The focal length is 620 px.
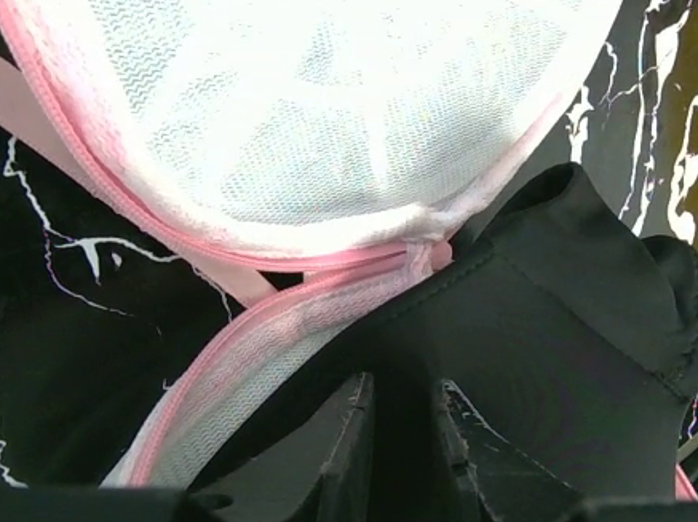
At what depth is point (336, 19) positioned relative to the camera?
0.446ft

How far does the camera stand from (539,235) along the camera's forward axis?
14.6cm

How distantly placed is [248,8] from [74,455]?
0.104 metres

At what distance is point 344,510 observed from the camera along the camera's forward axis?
9.5 cm

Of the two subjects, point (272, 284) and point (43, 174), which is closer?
point (43, 174)

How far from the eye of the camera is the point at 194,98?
12.1 centimetres

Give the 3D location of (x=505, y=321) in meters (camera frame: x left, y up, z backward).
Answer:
(-0.038, -0.015, -0.148)

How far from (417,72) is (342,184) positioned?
0.107 feet

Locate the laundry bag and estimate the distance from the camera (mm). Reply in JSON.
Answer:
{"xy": [328, 79], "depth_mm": 140}

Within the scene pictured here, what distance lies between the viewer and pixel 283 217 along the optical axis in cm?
14.1

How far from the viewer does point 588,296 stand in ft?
0.505

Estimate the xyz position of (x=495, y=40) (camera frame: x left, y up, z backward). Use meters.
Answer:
(-0.038, 0.056, -0.159)

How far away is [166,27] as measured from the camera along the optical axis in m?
0.115

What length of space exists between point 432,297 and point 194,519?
0.107 metres

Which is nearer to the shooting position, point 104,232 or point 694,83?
point 104,232

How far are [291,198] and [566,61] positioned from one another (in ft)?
0.286

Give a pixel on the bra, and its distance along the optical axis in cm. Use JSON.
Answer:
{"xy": [566, 320], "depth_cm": 15.5}

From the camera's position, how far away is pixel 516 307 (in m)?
0.149

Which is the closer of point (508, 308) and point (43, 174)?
point (43, 174)
